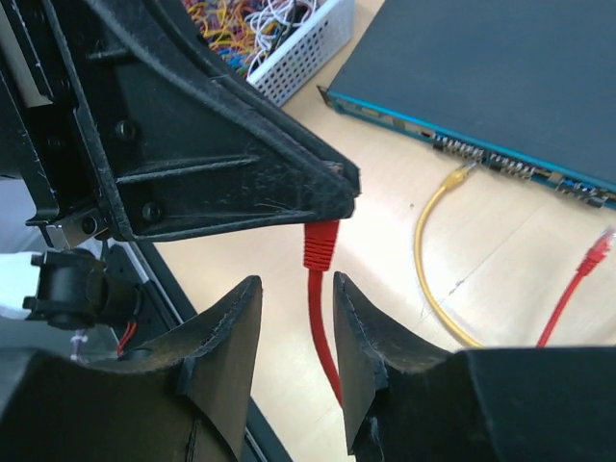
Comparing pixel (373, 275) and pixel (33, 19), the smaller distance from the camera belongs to pixel (33, 19).
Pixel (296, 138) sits 13.7 centimeters from the camera.
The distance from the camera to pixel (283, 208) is 13.6 centimeters.
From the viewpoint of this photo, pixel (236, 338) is 9.5 centimeters away.
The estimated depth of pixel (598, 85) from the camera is 36.5 centimeters.
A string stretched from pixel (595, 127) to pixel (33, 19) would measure 43.0 centimeters.
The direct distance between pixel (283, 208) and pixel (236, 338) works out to 5.5 centimeters.
